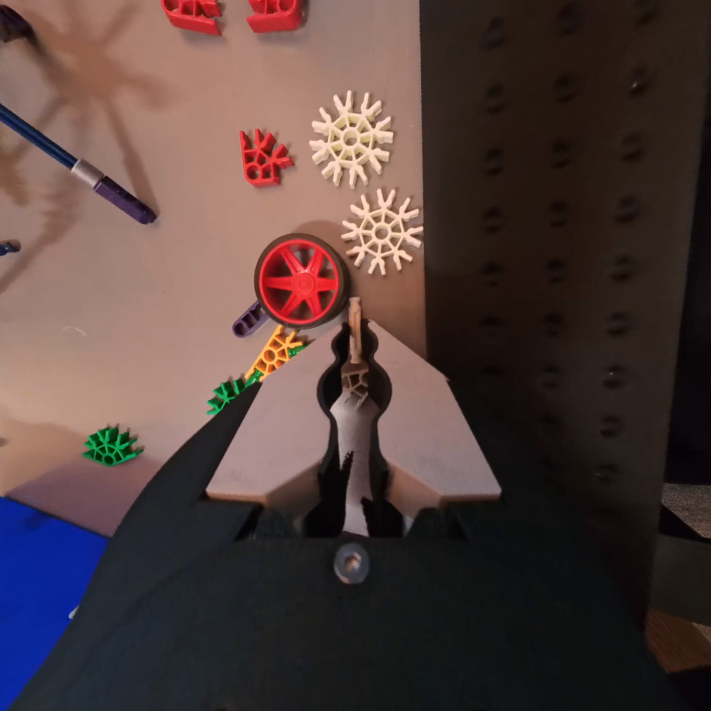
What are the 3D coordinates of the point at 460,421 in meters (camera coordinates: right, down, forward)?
(0.028, 0.018, 0.080)

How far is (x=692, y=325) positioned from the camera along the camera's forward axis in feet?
0.446

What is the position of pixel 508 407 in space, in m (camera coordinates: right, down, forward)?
(0.067, 0.023, 0.131)

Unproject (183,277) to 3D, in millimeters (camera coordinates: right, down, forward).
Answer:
(-94, -42, 163)

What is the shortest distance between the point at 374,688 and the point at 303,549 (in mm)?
20

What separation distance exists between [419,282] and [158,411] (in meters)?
0.168

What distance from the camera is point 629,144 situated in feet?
0.357

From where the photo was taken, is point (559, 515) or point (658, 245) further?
point (658, 245)

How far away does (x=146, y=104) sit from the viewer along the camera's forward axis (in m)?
0.150

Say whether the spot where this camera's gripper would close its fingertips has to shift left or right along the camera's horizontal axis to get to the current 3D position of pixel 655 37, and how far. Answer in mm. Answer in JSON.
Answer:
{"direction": "right", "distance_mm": 103}

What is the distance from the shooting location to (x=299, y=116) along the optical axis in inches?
5.56

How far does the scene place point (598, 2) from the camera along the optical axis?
0.103 m

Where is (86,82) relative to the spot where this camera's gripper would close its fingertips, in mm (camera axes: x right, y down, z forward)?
(-137, -124, 0)

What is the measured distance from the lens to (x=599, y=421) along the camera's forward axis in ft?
0.412

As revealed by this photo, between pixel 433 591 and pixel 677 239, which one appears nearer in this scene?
pixel 433 591

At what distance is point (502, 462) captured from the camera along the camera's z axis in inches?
2.74

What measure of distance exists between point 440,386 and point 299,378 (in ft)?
0.147

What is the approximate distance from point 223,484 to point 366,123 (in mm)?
152

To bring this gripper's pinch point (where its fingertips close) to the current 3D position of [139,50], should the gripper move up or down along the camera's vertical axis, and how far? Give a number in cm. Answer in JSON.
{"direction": "up", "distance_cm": 13.4}

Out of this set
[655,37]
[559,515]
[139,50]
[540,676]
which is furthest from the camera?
[139,50]

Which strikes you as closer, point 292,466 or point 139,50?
point 292,466

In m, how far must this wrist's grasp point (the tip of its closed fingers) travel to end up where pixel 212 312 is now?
0.080

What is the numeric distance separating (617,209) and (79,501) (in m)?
0.332

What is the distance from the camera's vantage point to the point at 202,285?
0.532 ft

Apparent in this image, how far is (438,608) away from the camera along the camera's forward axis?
0.145 feet

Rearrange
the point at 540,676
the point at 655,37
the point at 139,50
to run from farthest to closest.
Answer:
1. the point at 139,50
2. the point at 655,37
3. the point at 540,676

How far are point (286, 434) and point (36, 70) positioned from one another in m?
0.236
